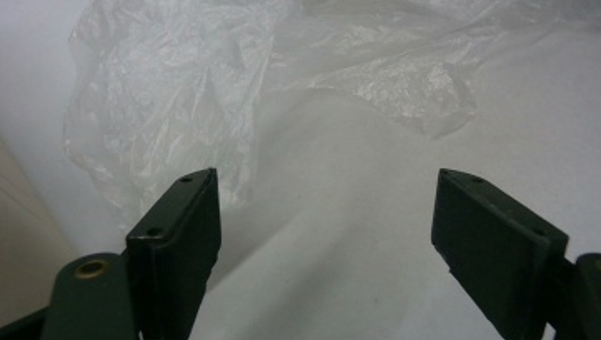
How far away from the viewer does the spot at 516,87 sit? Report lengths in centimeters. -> 20.0 cm
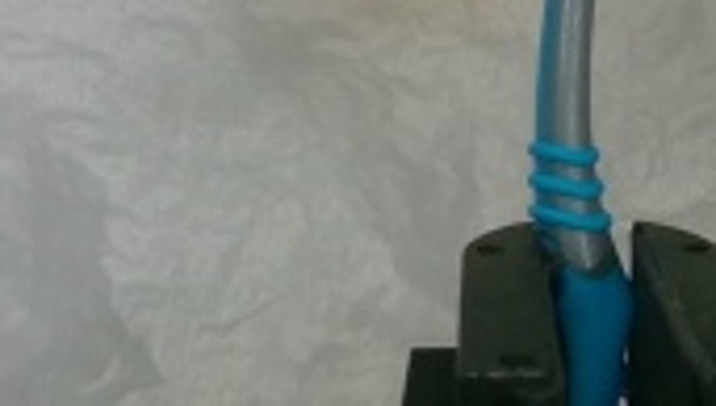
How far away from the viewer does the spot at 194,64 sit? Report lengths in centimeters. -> 21.2 cm
